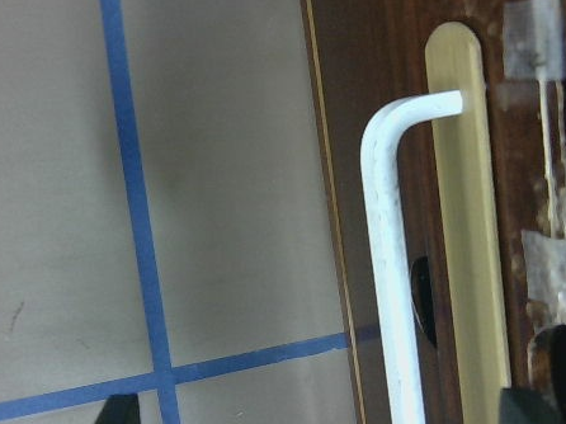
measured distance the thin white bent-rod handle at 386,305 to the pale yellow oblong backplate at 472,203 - 0.043 m
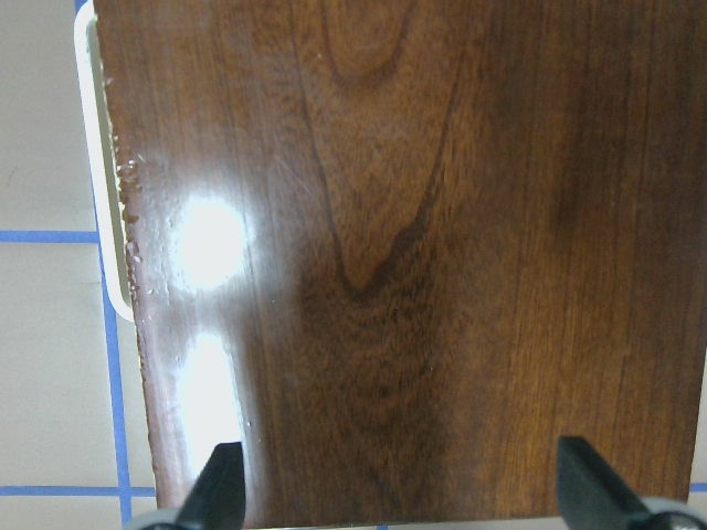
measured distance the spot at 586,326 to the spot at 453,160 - 0.069 m
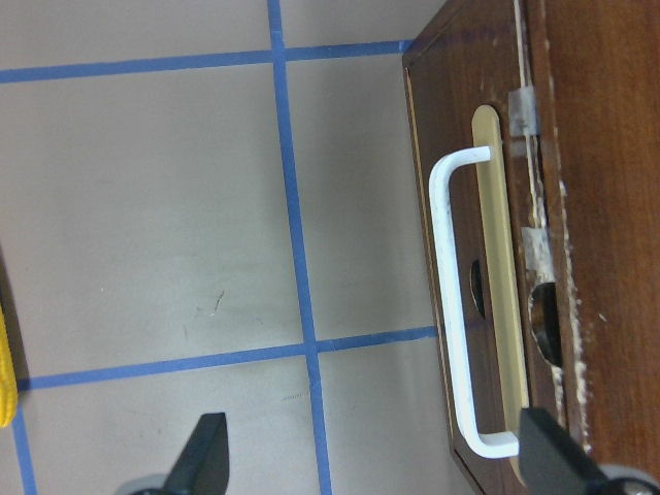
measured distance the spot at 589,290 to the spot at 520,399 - 0.079 m
